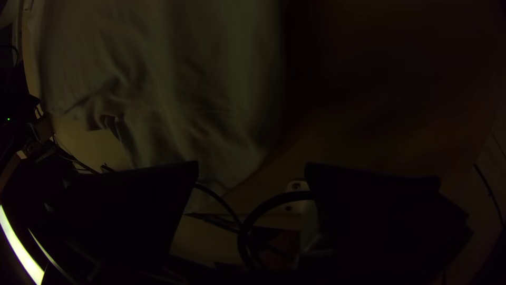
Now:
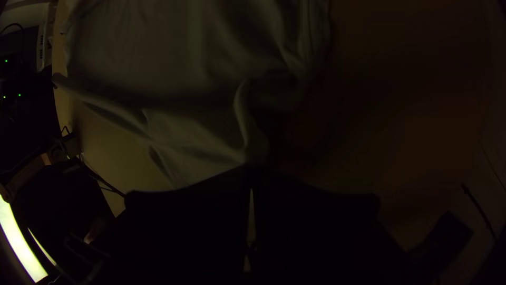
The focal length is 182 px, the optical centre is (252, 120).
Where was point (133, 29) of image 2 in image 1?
out of view
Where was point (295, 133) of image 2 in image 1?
[306, 22]
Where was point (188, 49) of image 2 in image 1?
out of view
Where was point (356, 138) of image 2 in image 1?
[397, 37]
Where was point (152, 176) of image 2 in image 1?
[111, 137]
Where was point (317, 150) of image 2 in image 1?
[344, 51]
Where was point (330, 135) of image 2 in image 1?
[361, 27]
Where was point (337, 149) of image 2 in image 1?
[374, 52]
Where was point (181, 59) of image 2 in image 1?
out of view
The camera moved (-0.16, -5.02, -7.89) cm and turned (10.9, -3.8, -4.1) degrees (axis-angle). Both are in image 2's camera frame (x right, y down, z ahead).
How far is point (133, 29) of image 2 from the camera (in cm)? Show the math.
Match in image 1: out of view, so can't triangulate
Estimated depth ≈ 15.9 cm
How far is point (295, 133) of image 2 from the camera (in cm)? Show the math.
Match in image 1: (306, 22)
Lens distortion: too large to triangulate
Estimated depth ≈ 17.7 cm
